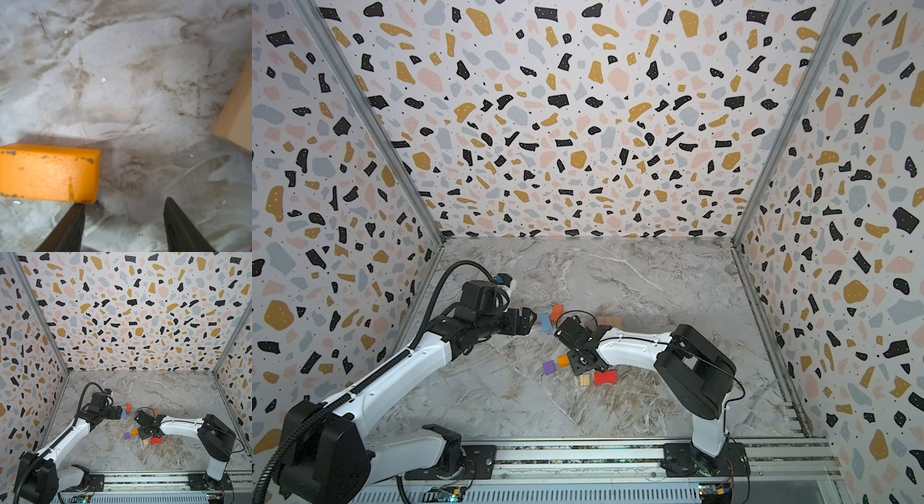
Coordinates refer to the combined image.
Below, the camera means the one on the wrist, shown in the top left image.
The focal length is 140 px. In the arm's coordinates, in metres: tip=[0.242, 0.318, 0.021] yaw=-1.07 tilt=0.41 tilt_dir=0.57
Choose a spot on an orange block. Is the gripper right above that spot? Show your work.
Orange block: at (48, 173)
Spot straight below the gripper: (123, 200)
Gap right in the picture ≈ -0.043 m
Gap up in the picture ≈ 0.025 m
Picture right, in the arm's axes = (cos(yaw), sin(yaw)) = (cos(-1.07), sin(-1.07)) = (0.480, -0.877)
Picture up, in the arm's axes = (-sin(yaw), cos(yaw)) = (0.877, 0.480)
Move = gap right × picture right + gap up × picture up = -0.043 × (0.480, -0.877) + 0.025 × (0.877, 0.480) = (0.001, 0.050) m
New position = tip + move = (0.242, 0.318) + (0.001, 0.050) = (0.243, 0.368) m
Length of the move = √(0.001² + 0.050²) = 0.050 m
Lined up (within 0.02 m)? 0.050 ≥ 0.02, so no
